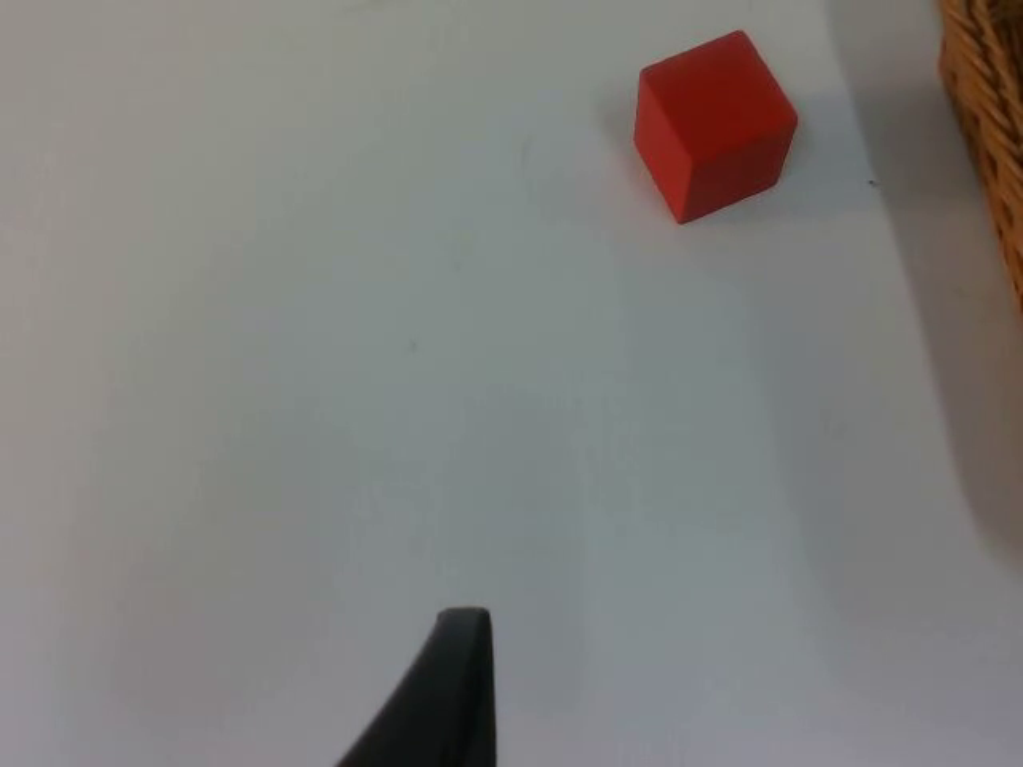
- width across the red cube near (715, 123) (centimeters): 6.7
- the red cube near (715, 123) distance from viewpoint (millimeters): 391
